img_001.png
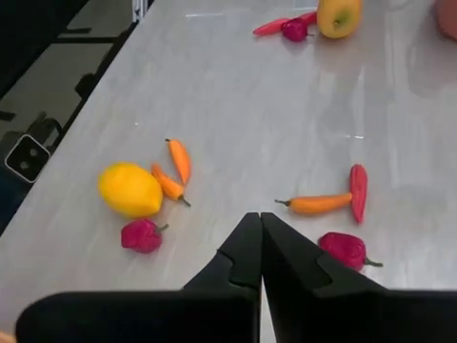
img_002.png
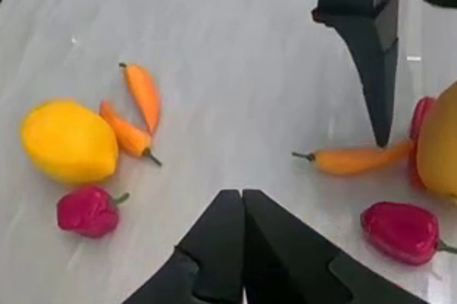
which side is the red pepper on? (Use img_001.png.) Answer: Right.
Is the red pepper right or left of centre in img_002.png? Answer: Right.
